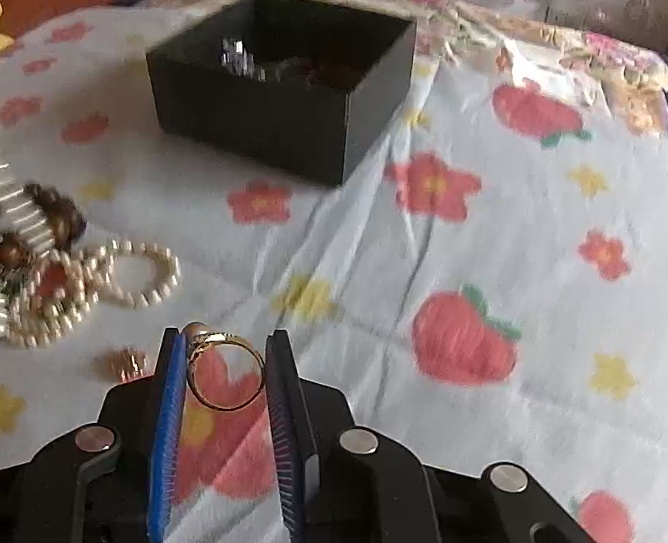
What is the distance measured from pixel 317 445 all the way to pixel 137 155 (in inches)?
9.50

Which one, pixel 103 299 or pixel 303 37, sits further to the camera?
pixel 303 37

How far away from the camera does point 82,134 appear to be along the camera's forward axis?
282 mm

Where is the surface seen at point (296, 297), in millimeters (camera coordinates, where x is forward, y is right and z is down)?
(214, -16, 11)

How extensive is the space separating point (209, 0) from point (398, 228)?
104.8 centimetres

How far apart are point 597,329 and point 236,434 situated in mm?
171

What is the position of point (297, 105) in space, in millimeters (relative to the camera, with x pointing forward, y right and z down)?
(231, -16, -80)

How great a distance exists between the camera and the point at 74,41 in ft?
1.250

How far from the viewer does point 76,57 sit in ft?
1.173

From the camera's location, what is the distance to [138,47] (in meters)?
0.370

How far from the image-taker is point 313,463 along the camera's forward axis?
0.255 ft

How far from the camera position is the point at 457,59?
940 mm

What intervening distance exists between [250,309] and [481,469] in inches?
4.55

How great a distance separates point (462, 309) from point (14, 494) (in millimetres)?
190

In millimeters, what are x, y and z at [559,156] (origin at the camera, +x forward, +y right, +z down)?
(302, 156, -72)

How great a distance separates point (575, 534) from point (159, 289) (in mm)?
189

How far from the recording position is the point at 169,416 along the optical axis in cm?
8.5

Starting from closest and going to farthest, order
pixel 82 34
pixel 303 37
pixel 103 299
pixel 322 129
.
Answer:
pixel 103 299
pixel 322 129
pixel 303 37
pixel 82 34

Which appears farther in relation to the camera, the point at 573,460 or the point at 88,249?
the point at 88,249

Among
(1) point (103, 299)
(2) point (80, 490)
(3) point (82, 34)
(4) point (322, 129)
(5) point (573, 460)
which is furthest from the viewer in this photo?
(3) point (82, 34)

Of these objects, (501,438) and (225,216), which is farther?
(225,216)

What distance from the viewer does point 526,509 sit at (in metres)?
0.067

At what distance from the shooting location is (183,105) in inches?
10.33
